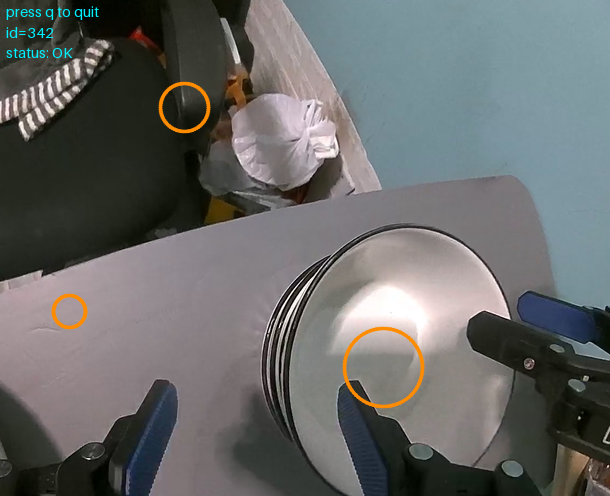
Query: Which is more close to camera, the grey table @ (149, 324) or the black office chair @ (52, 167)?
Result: The grey table
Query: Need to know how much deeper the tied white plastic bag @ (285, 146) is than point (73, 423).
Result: 46.2 centimeters
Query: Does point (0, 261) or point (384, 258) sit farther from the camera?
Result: Point (0, 261)
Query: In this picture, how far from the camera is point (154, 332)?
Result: 17.5 centimeters
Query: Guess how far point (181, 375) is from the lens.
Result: 17.5 centimeters
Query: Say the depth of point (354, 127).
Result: 59.9 centimeters
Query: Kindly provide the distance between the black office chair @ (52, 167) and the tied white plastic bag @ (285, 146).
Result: 40.3 centimeters
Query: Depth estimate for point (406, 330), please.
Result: 16.2 centimeters
